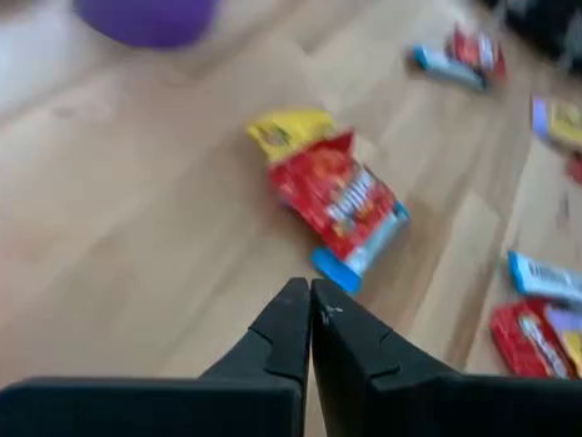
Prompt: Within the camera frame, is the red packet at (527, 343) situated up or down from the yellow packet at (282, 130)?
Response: down

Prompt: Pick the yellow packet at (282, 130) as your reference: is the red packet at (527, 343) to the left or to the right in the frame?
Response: right

